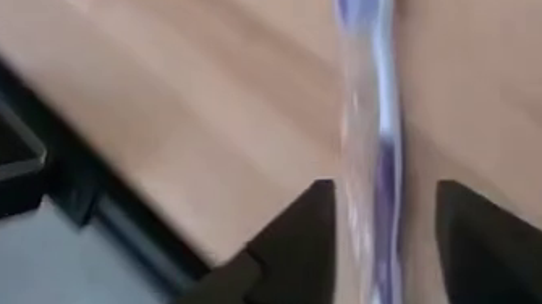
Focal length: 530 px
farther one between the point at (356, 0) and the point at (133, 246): The point at (133, 246)
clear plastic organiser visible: NO
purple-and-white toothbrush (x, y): (361, 21)
